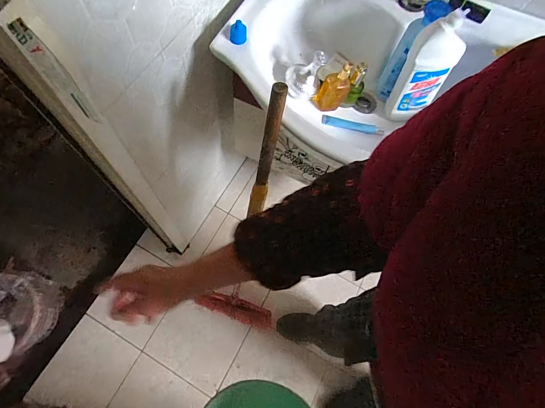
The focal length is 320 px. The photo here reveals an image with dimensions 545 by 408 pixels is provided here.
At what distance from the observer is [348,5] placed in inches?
27.73

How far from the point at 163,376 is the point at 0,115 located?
45.06 inches

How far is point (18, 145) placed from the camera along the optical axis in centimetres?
126.4

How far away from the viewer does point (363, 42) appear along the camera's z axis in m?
0.743

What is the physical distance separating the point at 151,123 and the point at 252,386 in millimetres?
500

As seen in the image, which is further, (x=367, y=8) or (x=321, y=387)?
(x=321, y=387)

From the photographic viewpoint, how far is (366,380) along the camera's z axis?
115.2 centimetres

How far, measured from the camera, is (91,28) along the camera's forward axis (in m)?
0.390

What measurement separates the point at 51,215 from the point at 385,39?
1607mm

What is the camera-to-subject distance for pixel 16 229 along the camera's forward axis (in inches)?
56.93

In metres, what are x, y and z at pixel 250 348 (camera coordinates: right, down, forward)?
(-0.085, 0.522, 1.212)

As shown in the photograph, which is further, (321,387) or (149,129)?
(321,387)

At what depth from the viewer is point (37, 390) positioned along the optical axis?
1.107 meters

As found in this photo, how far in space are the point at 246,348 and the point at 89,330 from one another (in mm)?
587

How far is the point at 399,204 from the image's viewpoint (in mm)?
350

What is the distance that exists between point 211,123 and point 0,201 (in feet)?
3.642

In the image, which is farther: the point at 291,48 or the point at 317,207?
the point at 291,48

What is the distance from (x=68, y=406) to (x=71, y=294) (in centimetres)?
40.0

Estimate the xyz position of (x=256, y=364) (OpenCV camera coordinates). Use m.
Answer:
(-0.063, 0.569, 1.192)

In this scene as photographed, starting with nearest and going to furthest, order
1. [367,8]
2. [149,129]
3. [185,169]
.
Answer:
[149,129] < [367,8] < [185,169]

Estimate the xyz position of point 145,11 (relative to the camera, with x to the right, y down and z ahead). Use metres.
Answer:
(-0.193, -0.292, 0.462)

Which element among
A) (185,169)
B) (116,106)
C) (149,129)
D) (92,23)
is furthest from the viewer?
(185,169)

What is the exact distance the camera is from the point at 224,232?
4.533ft
